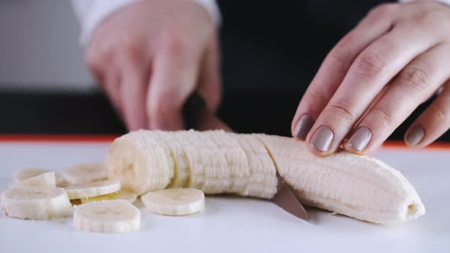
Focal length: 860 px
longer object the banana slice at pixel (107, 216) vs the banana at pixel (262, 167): The banana
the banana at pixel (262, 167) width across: 2.9 cm
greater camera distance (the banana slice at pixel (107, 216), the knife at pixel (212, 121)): The knife
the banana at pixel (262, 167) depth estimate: 42.3 cm
